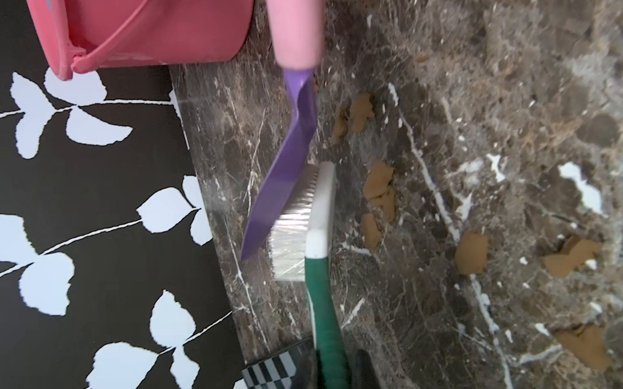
Query: is the hand trowel located at <284, 167> nearer to camera compared to the brush located at <322, 203>
Result: yes
Query: is the spot at pixel <105, 363> nearer to camera compared to the spot at pixel <471, 172>
Result: no
Query: is the spot at pixel <120, 91> nearer to camera compared to the spot at pixel <212, 122>
Result: no
Query: is the spot at pixel <254, 308> nearer to camera compared to the spot at pixel <413, 148>
Result: no
Query: Measure the straight-line distance from the brush located at <322, 203> to the spot at pixel <254, 308>. Give it in mm. Leave out the unit.
Result: 428
Query: Depth to the spot at pixel <367, 311>, please. Give it in mm. Leave out the unit.
Result: 299
Query: Say how far the hand trowel located at <284, 167> is from the spot at pixel <471, 172>. Give it in mm. Leave out the unit.
Result: 145
